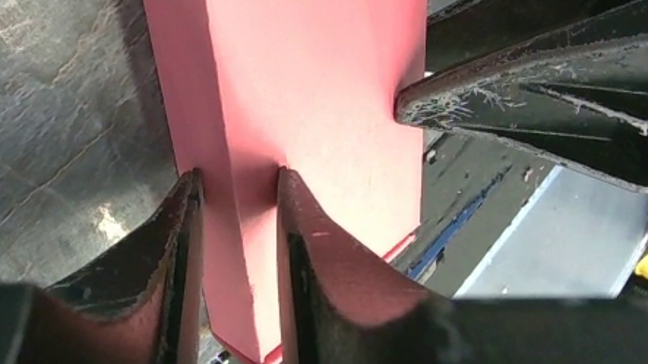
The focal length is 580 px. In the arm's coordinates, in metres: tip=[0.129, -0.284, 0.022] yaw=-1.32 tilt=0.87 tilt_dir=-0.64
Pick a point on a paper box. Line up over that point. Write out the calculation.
Paper box: pixel (284, 2)
Going straight down, the gripper lands at: (239, 187)
Error right in the image ≈ 0.007 m
Error up in the image ≈ 0.048 m
Image right, in the arm's axes = (cos(yaw), sin(yaw)) = (cos(-1.32), sin(-1.32)) = (0.248, -0.969)
Image up, in the arm's axes = (-sin(yaw), cos(yaw)) = (0.969, 0.248)
Move = error right × image right + error up × image up = 0.007 × (0.248, -0.969) + 0.048 × (0.969, 0.248) = (0.048, 0.005) m
Goal = tip + move = (0.129, -0.284) + (0.048, 0.005) = (0.177, -0.279) m
Length of the move = √(0.048² + 0.005²) = 0.048 m
Lined up before moving (within 0.02 m)? 0.048 ≥ 0.02, so no
